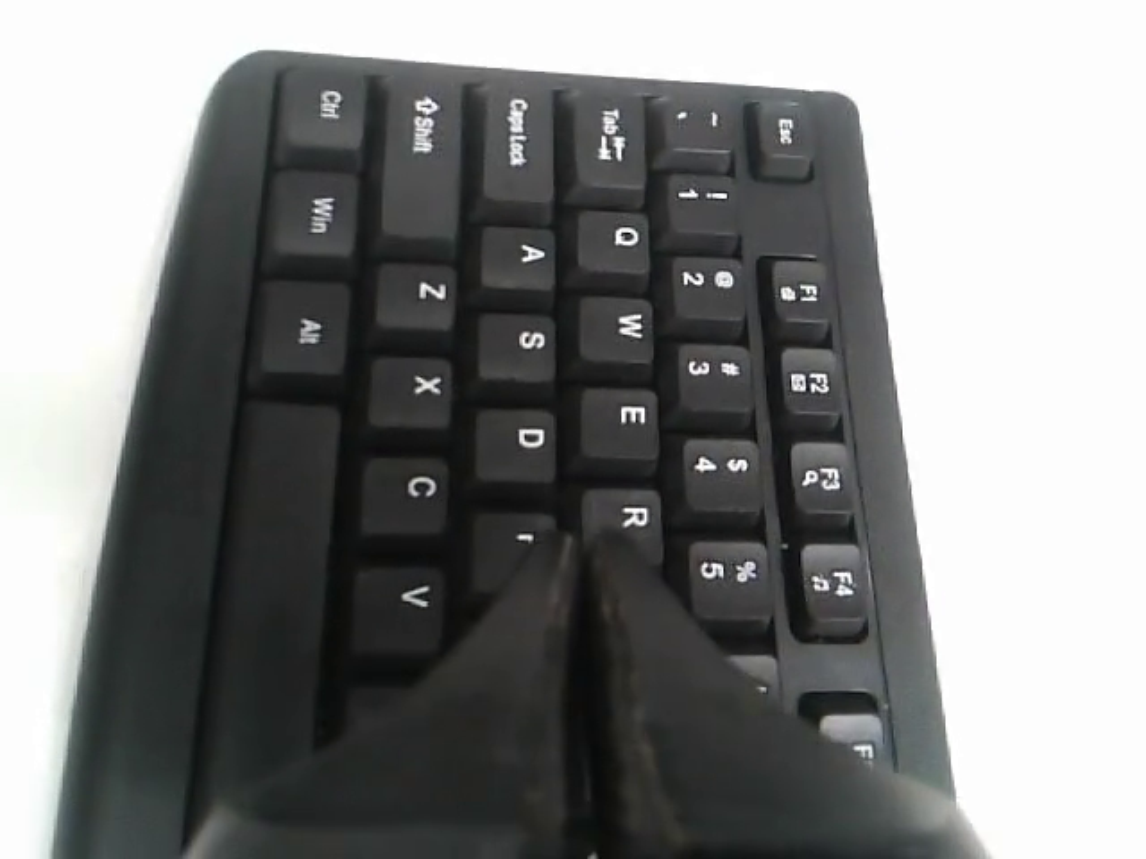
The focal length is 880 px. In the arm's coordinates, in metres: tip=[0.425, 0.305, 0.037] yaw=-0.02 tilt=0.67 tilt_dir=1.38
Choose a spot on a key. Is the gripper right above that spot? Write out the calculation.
Key: at (299, 317)
Where the gripper would land: (553, 644)
Offset right in the picture ~ -0.048 m
Offset up in the picture ~ 0.056 m
Picture right, in the arm's axes = (cos(yaw), sin(yaw)) = (cos(-0.02), sin(-0.02)) = (1.000, -0.020)
Picture up, in the arm's axes = (-sin(yaw), cos(yaw)) = (0.020, 1.000)
Move = offset right * picture right + offset up * picture up = -0.048 * (1.000, -0.020) + 0.056 * (0.020, 1.000) = (-0.047, 0.057) m
Target = tip + move = (0.425, 0.305) + (-0.047, 0.057) = (0.378, 0.362) m
Distance to move = sqrt((-0.047)**2 + 0.057**2) = 0.074 m
Lined up (within 0.02 m)? 0.074 >= 0.02, so no
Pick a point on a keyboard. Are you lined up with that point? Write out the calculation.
Keyboard: at (478, 308)
Where the gripper would land: (553, 644)
Offset right in the picture ~ -0.015 m
Offset up in the picture ~ 0.061 m
Picture right, in the arm's axes = (cos(yaw), sin(yaw)) = (cos(-0.02), sin(-0.02)) = (1.000, -0.020)
Picture up, in the arm's axes = (-sin(yaw), cos(yaw)) = (0.020, 1.000)
Move = offset right * picture right + offset up * picture up = -0.015 * (1.000, -0.020) + 0.061 * (0.020, 1.000) = (-0.014, 0.061) m
Target = tip + move = (0.425, 0.305) + (-0.014, 0.061) = (0.411, 0.366) m
Distance to move = sqrt((-0.014)**2 + 0.061**2) = 0.063 m
Lined up (within 0.02 m)? 0.063 >= 0.02, so no
